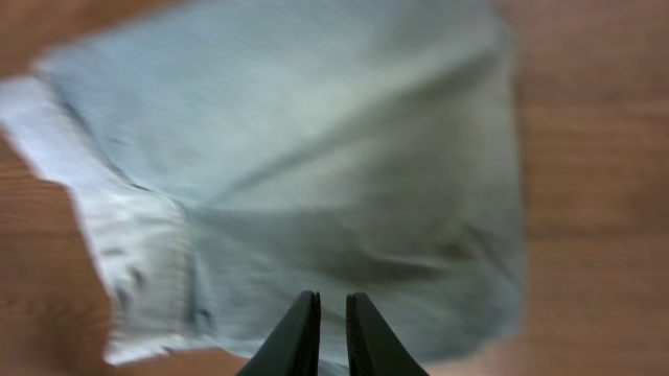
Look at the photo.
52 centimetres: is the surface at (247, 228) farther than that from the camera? No
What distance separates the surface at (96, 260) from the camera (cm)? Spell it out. Thirty-three centimetres
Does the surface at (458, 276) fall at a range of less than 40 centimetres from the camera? Yes
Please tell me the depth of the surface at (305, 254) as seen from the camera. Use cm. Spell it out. Twenty-five centimetres
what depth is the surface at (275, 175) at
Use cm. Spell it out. Twenty-four centimetres
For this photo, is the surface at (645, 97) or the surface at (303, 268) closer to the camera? The surface at (645, 97)
